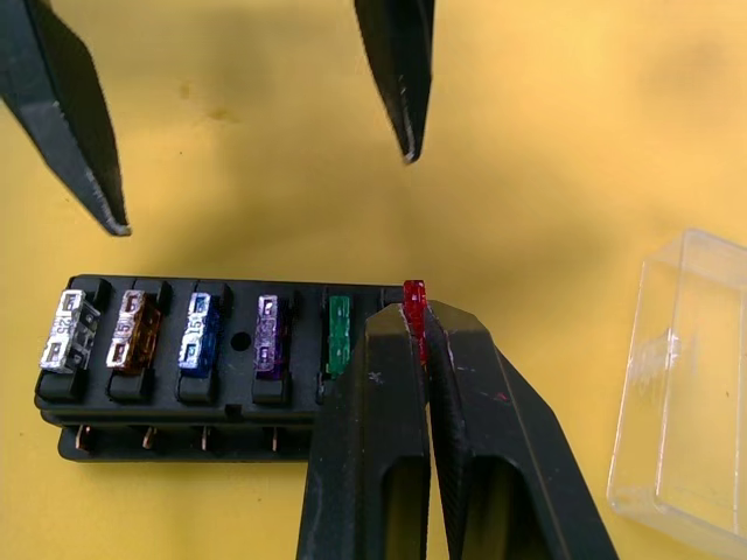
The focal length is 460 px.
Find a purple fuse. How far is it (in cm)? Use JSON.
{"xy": [271, 314], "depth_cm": 11.4}
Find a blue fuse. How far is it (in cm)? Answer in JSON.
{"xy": [199, 349], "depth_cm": 10.8}
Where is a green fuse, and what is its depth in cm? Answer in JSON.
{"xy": [339, 338], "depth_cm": 11.5}
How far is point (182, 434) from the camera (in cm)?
11.9
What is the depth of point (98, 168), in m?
0.095
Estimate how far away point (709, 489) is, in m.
0.132
